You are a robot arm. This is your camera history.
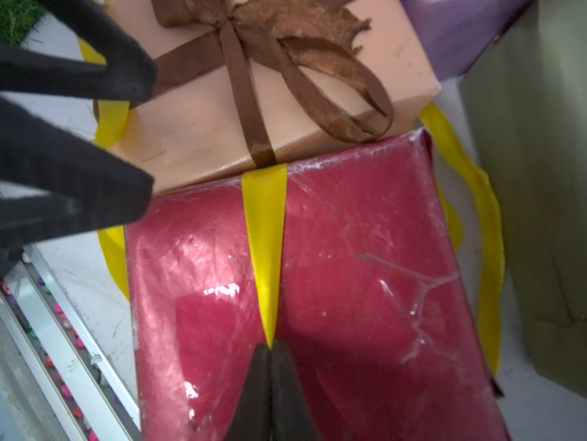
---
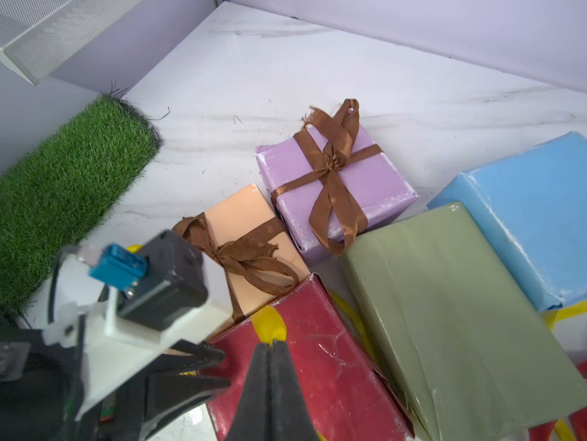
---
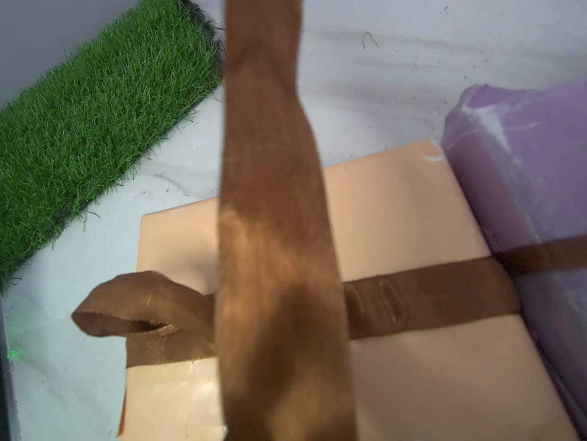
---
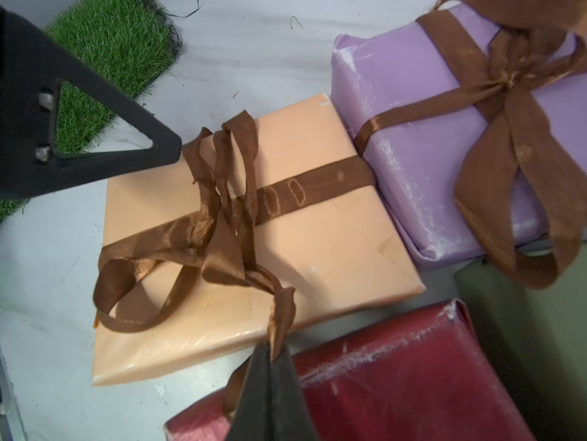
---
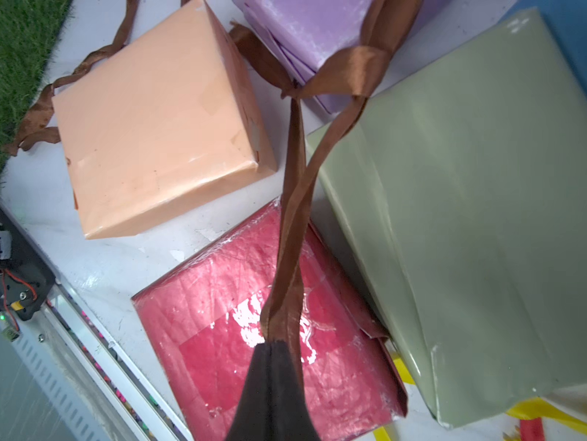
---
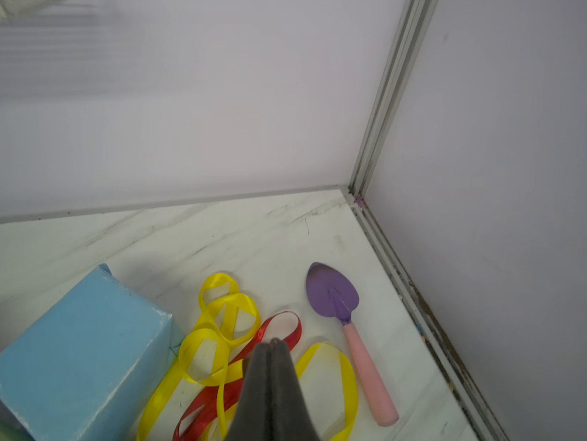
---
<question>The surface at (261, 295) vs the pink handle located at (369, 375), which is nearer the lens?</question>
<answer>The pink handle located at (369, 375)</answer>
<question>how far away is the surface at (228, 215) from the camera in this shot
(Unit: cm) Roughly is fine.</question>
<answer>~49 centimeters</answer>
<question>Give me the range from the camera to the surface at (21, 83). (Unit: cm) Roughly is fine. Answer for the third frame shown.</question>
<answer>~30 centimeters</answer>
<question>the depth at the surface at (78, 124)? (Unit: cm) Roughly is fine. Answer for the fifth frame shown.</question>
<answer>~19 centimeters</answer>
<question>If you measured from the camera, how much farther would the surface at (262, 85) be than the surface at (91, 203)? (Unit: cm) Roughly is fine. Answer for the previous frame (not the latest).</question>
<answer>~4 centimeters</answer>
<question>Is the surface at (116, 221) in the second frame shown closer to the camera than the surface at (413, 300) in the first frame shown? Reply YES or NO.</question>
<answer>NO</answer>
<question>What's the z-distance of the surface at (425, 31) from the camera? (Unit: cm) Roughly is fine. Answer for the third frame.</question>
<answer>~23 centimeters</answer>
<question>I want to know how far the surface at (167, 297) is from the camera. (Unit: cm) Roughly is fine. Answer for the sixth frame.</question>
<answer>~36 centimeters</answer>
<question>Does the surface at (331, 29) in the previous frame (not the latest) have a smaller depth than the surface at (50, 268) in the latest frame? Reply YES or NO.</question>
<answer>YES</answer>
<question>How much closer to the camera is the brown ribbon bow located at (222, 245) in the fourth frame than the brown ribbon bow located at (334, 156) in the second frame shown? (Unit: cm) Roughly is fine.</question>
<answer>17 centimeters</answer>
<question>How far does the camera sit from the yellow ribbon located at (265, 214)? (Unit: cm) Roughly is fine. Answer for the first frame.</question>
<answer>~10 centimeters</answer>
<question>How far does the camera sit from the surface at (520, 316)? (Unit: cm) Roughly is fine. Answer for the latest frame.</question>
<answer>~32 centimeters</answer>
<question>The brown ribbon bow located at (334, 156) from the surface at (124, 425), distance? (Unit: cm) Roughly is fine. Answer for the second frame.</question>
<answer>~27 centimeters</answer>
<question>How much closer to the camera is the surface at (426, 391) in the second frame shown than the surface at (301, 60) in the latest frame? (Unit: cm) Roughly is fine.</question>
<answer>19 centimeters</answer>
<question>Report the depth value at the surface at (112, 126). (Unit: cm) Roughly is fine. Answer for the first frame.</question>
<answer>~12 centimeters</answer>
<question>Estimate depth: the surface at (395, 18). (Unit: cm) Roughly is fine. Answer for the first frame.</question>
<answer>~12 centimeters</answer>
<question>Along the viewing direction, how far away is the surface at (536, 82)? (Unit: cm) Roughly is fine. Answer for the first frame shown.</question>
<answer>~12 centimeters</answer>
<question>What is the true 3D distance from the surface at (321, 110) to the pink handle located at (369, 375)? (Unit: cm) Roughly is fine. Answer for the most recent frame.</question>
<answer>~40 centimeters</answer>
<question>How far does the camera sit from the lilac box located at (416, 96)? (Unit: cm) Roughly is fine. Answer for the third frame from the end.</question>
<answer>~14 centimeters</answer>
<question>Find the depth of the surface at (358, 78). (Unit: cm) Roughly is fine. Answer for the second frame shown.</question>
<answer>~45 centimeters</answer>
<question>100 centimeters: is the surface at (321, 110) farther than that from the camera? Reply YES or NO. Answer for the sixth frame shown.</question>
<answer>NO</answer>
